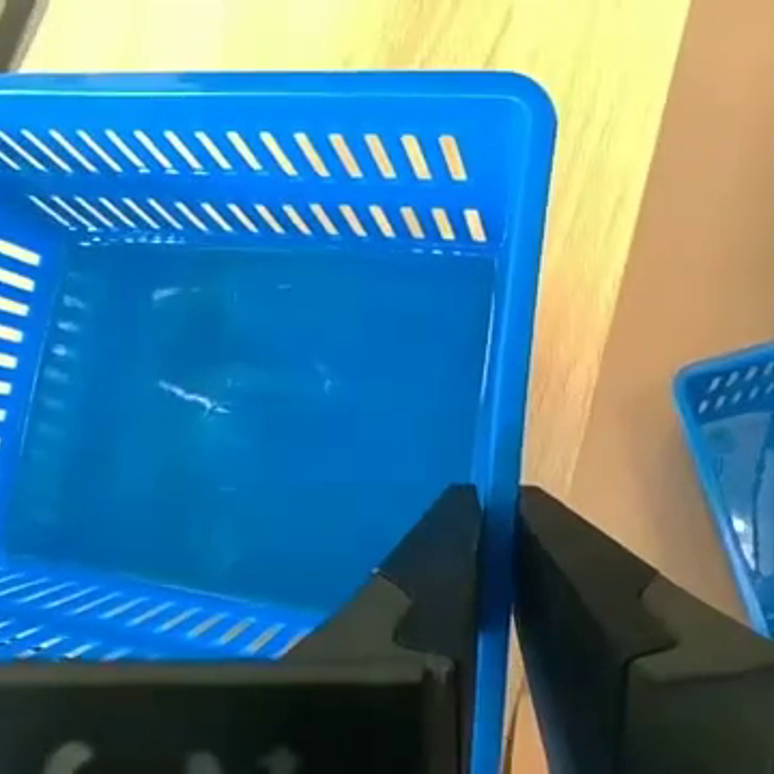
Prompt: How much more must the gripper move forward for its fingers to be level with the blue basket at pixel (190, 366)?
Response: 3.9 in

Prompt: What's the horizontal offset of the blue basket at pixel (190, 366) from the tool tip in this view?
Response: 3.2 in left

